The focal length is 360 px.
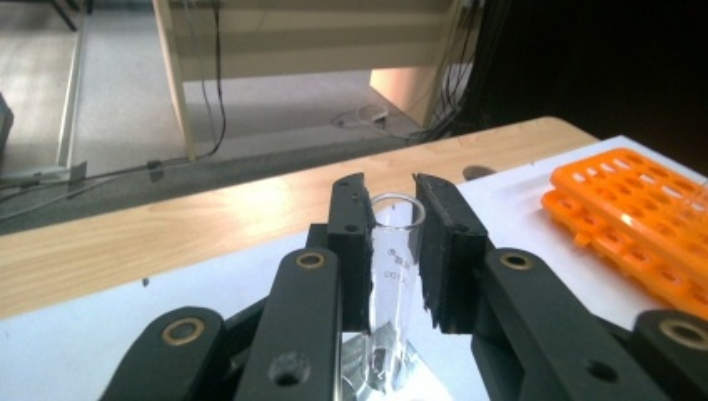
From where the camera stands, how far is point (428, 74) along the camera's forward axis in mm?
1739

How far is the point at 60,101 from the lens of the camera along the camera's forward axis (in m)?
1.761

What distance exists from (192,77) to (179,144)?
39.9cm

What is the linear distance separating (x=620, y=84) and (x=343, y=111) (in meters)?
1.266

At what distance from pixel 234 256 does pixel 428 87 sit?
5.468 ft

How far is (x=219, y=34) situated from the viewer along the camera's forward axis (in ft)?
4.051

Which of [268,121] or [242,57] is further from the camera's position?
[268,121]

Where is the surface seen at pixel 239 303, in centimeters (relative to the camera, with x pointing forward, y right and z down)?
(23.5, -7.4, 6.6)

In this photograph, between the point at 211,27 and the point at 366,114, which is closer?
the point at 211,27

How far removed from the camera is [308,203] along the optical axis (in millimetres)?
351

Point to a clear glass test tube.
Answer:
(393, 251)

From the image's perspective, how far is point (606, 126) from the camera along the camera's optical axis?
1.092 metres

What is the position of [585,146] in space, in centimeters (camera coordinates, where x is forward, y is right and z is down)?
(50.5, 32.5, -7.7)

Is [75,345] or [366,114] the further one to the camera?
[366,114]

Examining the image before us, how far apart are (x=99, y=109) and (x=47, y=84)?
41.8 centimetres

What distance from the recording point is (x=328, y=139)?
68.19 inches

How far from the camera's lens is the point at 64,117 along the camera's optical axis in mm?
1642

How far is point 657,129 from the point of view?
3.203ft
